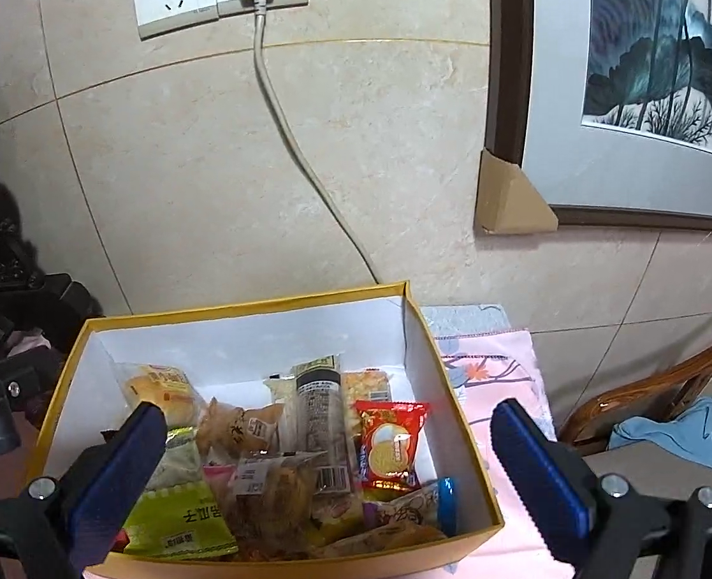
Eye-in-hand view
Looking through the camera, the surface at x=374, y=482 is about 0.28m away.
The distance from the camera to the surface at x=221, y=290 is 0.49m.
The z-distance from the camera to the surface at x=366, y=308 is 0.36m.
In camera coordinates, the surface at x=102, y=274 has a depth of 0.47m.
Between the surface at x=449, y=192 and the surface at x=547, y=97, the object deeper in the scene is the surface at x=449, y=192.
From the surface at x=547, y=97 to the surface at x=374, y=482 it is 0.38m.
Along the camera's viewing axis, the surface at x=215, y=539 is 0.22m out.
